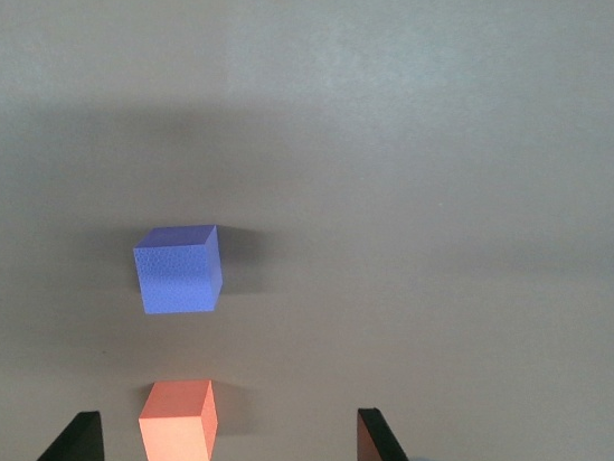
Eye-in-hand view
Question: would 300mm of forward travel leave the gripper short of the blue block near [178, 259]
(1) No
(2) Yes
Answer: (1)

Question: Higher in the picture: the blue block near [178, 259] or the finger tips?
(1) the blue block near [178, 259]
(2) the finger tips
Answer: (1)

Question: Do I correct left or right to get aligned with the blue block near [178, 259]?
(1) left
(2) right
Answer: (1)

